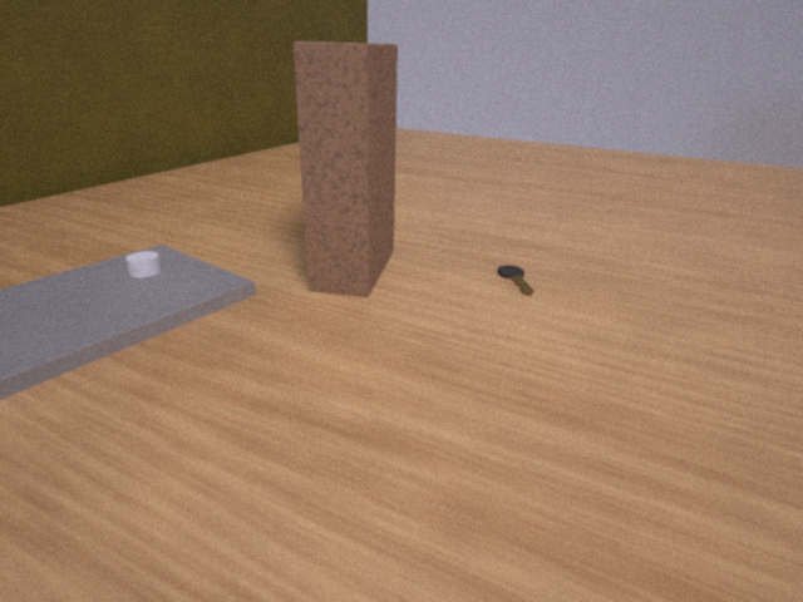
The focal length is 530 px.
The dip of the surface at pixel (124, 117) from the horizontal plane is 90 degrees.
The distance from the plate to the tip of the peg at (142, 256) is 1 cm.
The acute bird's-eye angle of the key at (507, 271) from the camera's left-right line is 82 degrees.
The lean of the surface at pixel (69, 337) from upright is 90 degrees.
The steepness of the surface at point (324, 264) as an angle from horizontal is 90 degrees.
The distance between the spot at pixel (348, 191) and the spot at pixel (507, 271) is 14 cm.
